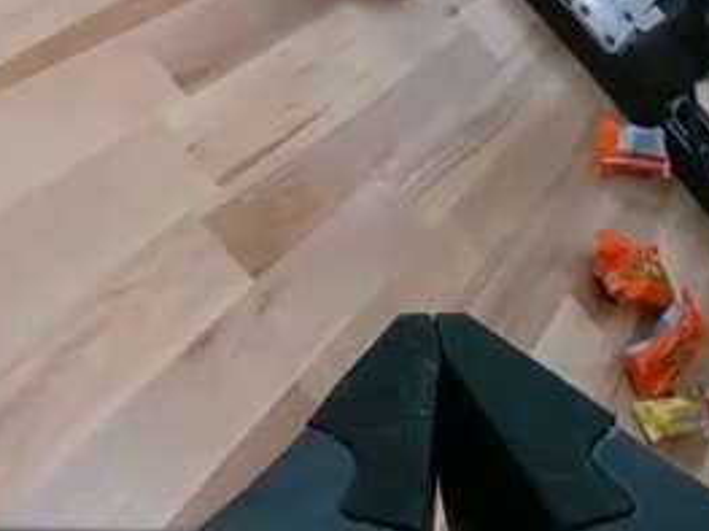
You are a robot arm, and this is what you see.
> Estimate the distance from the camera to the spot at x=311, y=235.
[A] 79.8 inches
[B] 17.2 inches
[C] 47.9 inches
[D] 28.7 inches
[B]
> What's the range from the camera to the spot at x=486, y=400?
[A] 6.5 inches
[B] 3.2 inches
[B]
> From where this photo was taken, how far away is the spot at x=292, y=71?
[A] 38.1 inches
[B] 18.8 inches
[B]
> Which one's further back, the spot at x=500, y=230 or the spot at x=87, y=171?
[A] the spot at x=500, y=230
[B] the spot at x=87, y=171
[A]
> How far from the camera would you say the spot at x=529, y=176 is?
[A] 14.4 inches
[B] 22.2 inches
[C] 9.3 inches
[B]
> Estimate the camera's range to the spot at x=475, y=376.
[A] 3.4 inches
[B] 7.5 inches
[A]
